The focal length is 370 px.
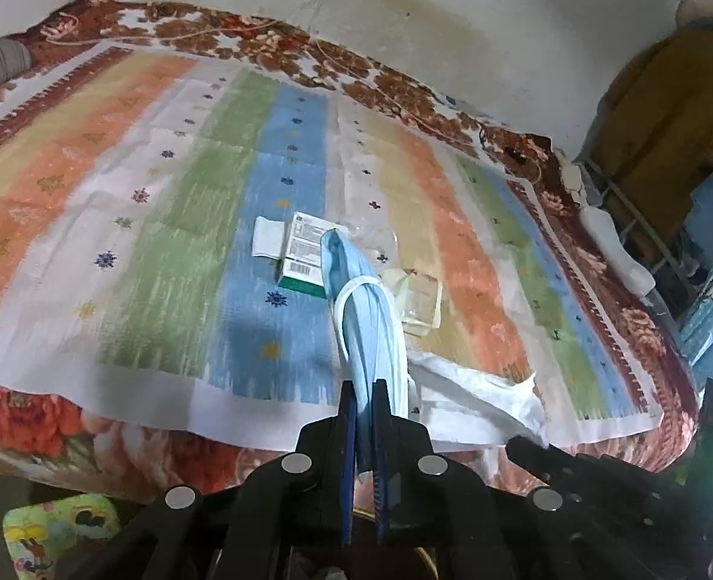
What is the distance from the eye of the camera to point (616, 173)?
3.724 ft

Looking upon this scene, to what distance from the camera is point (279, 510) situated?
60mm

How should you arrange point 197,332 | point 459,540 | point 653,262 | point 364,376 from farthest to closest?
point 653,262 → point 197,332 → point 364,376 → point 459,540

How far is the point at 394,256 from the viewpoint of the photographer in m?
0.518

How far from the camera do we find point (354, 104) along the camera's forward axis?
2.898ft

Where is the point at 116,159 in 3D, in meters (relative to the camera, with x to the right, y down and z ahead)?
(-0.329, -0.182, 0.408)

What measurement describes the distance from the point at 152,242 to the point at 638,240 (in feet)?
4.583

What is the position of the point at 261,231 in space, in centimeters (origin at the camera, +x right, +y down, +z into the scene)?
(-11.5, -7.1, 43.2)

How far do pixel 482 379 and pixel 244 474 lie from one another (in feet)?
0.642

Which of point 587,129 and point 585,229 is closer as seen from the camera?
point 585,229

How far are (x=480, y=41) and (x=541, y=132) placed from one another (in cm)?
46.3

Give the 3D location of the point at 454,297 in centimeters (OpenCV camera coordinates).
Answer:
(14.2, 1.0, 52.3)

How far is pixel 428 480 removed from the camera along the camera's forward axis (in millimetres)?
70

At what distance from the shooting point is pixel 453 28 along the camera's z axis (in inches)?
39.08

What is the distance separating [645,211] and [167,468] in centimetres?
146.2

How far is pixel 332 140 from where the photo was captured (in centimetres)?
68.5

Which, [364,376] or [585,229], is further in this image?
[585,229]

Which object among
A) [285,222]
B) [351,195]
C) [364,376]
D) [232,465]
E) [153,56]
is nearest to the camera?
[364,376]

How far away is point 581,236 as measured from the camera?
1.056 m

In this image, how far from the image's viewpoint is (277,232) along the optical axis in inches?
17.44

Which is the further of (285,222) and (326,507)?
(285,222)

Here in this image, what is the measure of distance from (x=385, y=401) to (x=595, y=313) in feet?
2.725

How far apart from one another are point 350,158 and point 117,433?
589 millimetres
